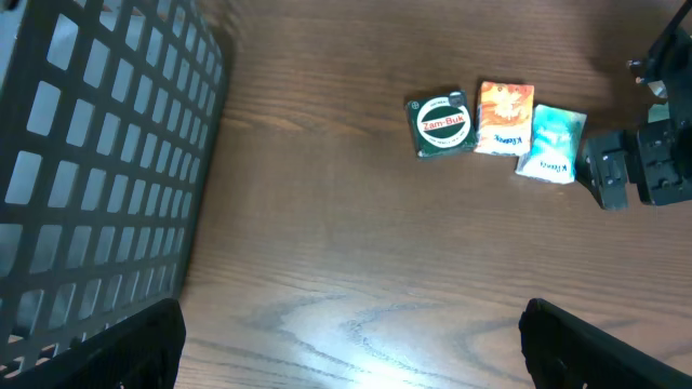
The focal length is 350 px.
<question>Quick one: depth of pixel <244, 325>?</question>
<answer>Relative to the camera, pixel <244, 325> sits at a depth of 38.3cm.</answer>
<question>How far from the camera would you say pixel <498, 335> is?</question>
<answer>The camera is separated from pixel <498, 335> by 36.5cm.</answer>
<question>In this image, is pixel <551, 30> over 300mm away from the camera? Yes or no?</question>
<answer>Yes.</answer>
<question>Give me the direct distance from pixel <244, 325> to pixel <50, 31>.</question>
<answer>The distance separating pixel <244, 325> and pixel <50, 31> is roughly 31.2cm.</answer>
